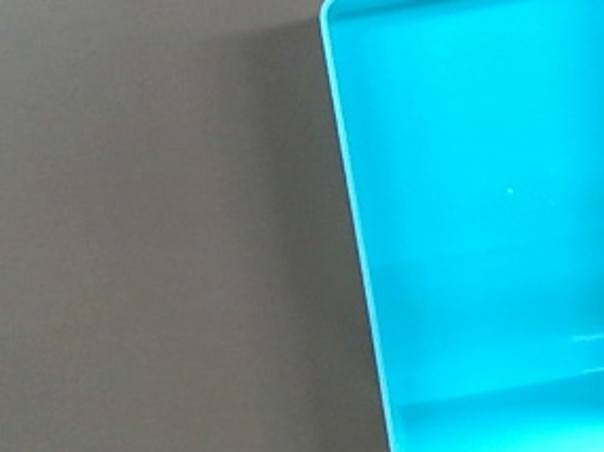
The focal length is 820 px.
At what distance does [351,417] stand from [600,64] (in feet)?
1.04

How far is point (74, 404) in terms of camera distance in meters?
0.62

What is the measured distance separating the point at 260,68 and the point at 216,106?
4.1cm

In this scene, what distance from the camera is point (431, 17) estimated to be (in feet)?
1.87

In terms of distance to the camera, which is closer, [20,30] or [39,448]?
[20,30]

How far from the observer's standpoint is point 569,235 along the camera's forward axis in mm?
610

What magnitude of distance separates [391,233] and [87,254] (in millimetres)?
223

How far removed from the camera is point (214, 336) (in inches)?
24.14

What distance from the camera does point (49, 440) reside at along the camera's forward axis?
24.58 inches

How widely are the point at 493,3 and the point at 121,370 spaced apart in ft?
1.25

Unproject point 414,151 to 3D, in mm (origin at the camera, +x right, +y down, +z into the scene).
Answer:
(81, -54, 591)

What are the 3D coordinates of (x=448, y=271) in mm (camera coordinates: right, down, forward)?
(108, 33, 612)

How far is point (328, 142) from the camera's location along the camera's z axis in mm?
586

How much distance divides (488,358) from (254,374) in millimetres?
178

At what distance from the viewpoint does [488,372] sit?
630 millimetres

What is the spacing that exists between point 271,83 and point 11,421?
32.2 centimetres

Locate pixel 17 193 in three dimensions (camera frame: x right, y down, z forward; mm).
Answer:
(-205, -24, 583)

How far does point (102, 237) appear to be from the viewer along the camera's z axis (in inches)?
23.33

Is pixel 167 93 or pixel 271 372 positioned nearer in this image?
pixel 167 93

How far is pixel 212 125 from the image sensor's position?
22.81 inches
